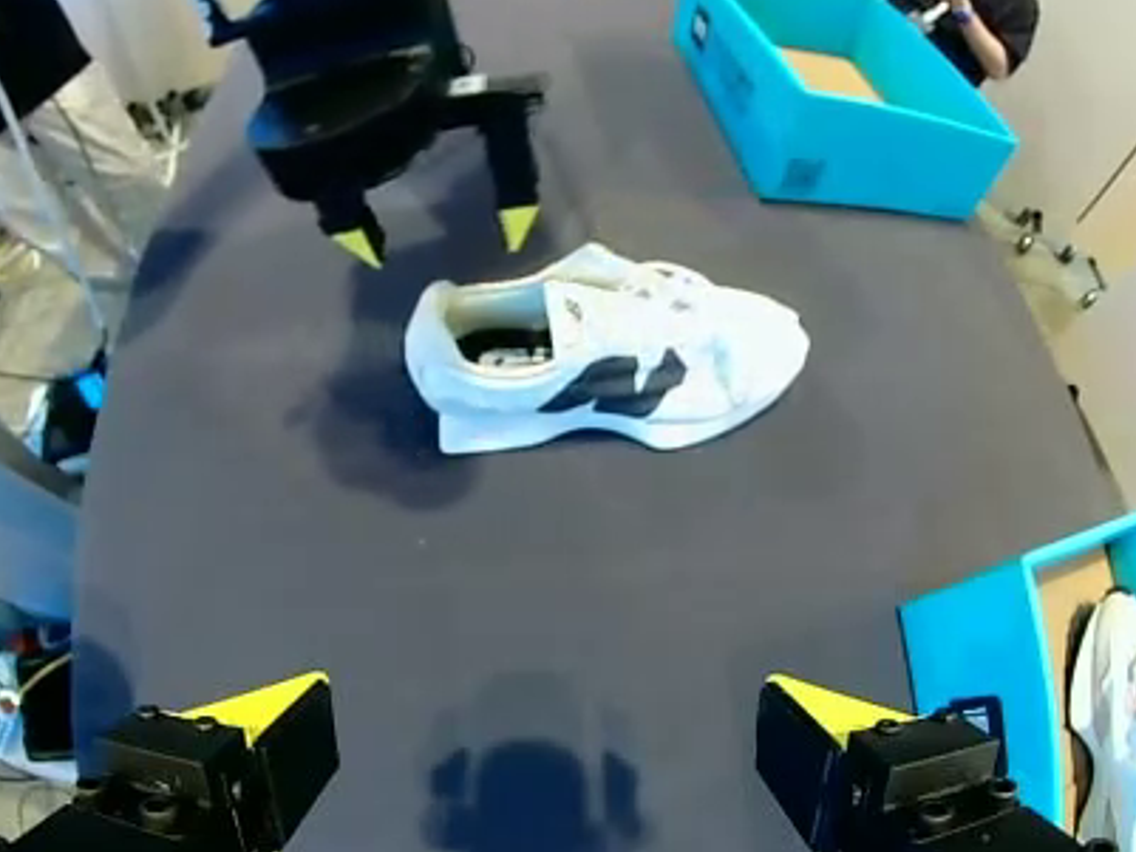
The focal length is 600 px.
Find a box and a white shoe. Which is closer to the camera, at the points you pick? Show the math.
Box: at (1021, 621), depth ≈ 25.5 cm
White shoe: at (596, 355), depth ≈ 35.0 cm
Compare the depths: 25.5 < 35.0
Closer to the camera: box
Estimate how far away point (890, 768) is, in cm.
6.3
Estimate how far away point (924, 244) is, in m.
0.531
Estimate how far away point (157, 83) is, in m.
1.601
